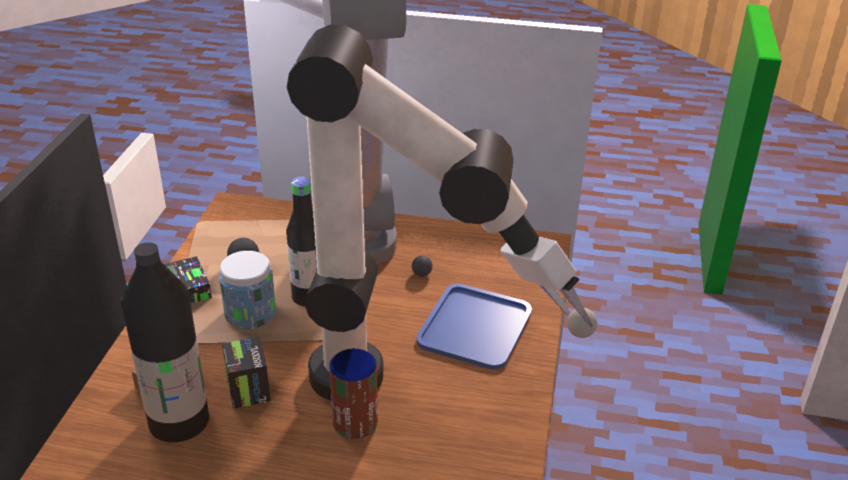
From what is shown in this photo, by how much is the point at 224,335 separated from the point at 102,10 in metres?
3.820

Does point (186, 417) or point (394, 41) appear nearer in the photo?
point (186, 417)

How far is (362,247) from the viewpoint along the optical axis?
4.305ft

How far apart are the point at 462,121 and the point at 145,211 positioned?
1.614m

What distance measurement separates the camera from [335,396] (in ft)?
4.359

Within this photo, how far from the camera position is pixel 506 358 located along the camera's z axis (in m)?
1.496

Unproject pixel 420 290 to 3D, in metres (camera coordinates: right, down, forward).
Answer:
(-0.006, 0.088, 1.649)

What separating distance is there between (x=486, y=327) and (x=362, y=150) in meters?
0.355

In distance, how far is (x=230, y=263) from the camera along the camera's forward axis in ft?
5.012

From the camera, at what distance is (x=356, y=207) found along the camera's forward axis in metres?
1.262

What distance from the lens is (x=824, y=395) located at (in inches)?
100.70

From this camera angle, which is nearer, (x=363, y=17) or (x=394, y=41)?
(x=363, y=17)

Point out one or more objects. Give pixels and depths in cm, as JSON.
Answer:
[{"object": "box", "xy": [246, 372], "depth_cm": 137.9}, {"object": "can", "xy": [354, 392], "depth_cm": 131.0}]

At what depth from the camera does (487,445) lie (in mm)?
1361

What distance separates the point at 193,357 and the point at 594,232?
2214 millimetres

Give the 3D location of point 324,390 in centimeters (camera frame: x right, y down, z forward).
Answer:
(-14.9, 22.5, 141.7)

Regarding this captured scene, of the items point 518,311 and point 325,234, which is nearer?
point 325,234

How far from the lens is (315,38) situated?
1162mm
